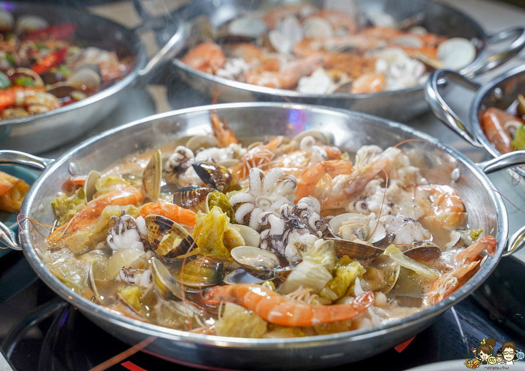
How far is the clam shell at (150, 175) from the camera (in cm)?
56.7
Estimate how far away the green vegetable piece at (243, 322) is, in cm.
45.0
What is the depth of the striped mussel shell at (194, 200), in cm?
54.2
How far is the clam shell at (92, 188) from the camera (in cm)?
57.0
